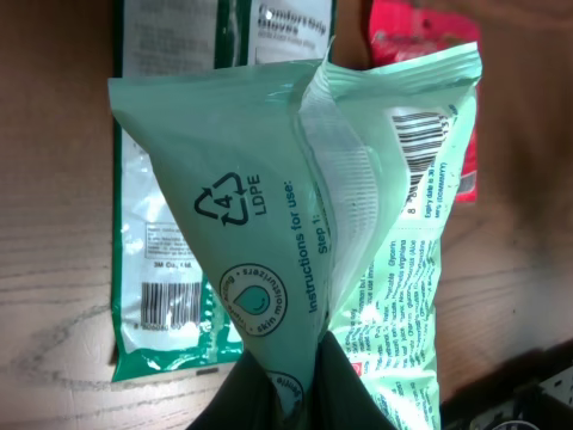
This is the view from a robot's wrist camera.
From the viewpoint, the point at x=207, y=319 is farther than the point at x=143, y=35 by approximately 0.043 m.
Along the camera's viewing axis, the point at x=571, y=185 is 0.459 m out.
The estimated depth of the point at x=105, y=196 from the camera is 0.231 m.
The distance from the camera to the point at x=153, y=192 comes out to 0.233 m.
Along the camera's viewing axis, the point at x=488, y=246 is 0.406 m out.
